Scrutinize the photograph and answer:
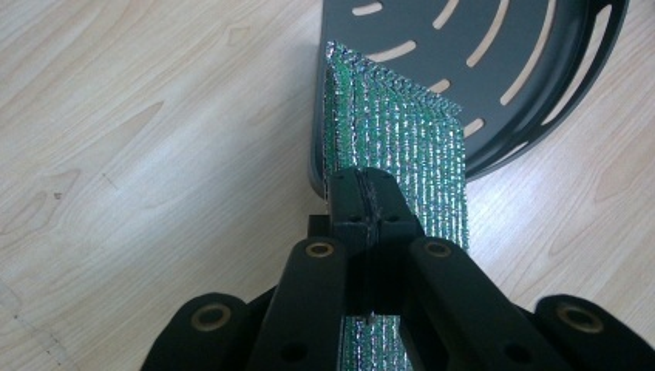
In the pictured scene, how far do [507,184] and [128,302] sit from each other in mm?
282

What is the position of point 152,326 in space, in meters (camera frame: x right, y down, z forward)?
(-0.116, 0.093, 0.221)

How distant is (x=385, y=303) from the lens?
0.085m

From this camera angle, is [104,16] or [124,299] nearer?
[124,299]

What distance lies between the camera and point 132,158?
0.760 feet

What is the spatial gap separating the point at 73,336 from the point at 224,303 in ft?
0.740

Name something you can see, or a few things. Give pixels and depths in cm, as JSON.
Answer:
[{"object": "tray", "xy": [495, 70], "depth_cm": 26.5}]

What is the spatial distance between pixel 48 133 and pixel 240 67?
138 millimetres

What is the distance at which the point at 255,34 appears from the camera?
0.821 ft

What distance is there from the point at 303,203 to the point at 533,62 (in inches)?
8.56

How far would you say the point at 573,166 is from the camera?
0.262m

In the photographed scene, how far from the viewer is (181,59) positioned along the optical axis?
0.796ft

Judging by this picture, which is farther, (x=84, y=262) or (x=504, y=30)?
(x=504, y=30)

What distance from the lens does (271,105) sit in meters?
0.245

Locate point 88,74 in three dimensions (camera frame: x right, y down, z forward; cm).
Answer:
(-16.9, -7.8, 23.5)

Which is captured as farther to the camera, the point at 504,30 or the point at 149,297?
the point at 504,30

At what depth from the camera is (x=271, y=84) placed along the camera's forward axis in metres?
0.247

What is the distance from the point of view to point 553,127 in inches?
8.73
